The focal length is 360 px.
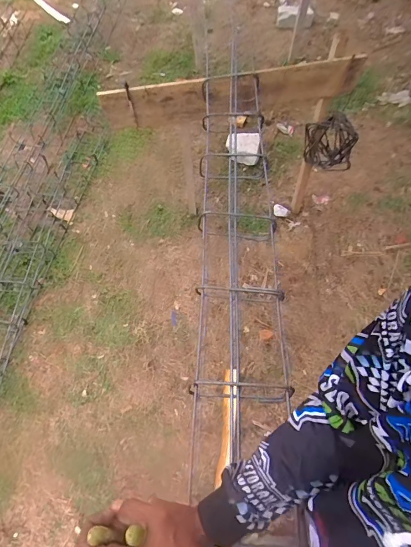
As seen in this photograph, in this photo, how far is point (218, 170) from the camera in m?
2.03

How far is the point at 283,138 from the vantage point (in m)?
2.29

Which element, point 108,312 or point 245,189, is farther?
point 245,189

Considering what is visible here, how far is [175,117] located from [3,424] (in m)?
1.37

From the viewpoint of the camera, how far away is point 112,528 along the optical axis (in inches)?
14.63

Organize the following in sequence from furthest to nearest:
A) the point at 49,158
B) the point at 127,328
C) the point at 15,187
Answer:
the point at 49,158 → the point at 15,187 → the point at 127,328

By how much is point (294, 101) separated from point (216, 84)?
1.027 feet

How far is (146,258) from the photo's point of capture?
1.85 meters

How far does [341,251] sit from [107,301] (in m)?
1.17

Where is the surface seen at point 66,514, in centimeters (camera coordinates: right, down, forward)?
(-48.9, 84.7, 126.6)

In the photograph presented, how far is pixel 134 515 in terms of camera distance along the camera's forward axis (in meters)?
0.36

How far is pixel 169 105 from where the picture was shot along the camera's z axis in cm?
132.6

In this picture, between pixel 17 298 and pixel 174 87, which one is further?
pixel 17 298

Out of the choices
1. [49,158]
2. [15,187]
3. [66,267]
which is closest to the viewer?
[66,267]

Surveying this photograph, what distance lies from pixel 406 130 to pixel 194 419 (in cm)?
206.7

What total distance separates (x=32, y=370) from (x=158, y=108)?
1.19 metres

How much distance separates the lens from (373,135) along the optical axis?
2.20 meters

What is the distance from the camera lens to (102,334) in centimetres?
163.0

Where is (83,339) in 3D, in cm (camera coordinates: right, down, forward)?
(-54.9, 29.8, 161.8)

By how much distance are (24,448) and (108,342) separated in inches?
19.69

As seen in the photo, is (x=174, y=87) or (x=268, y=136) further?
(x=268, y=136)

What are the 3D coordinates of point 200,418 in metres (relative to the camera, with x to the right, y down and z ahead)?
(-0.021, 0.573, 1.423)

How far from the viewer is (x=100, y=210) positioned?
6.687 feet
